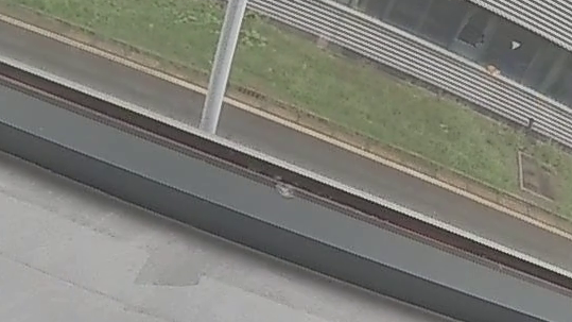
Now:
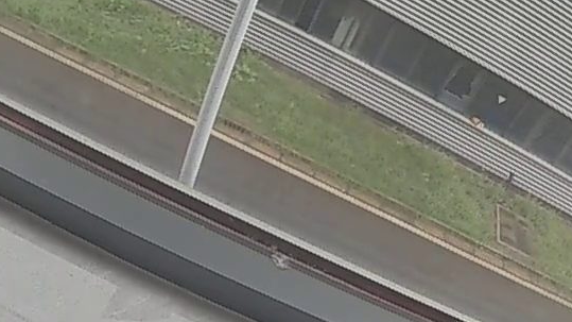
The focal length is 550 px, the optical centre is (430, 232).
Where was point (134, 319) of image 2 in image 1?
[139, 257]
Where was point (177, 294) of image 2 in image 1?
[182, 231]
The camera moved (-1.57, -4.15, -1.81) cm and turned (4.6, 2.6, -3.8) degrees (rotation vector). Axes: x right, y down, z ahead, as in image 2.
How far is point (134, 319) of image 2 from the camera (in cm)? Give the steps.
Match in image 1: (139, 257)
Lens distortion: too large to triangulate
Depth ≈ 50.5 cm
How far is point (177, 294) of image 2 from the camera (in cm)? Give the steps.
Match in image 1: (182, 231)
Lens distortion: too large to triangulate
Depth ≈ 55.0 cm
